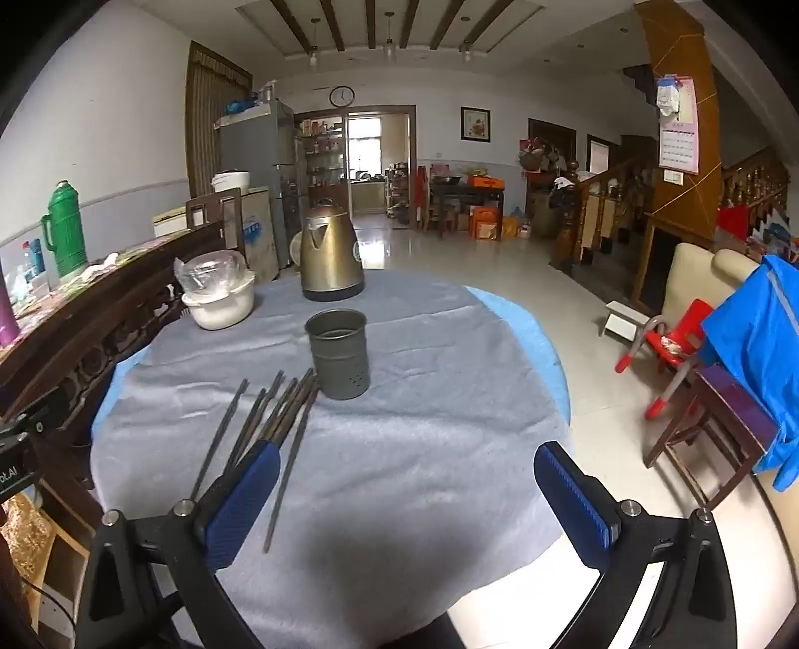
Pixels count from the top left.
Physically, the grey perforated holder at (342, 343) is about 0.123 m in length.
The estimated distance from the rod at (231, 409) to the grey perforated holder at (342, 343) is 0.197 m.
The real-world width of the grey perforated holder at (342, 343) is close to 0.069 m.
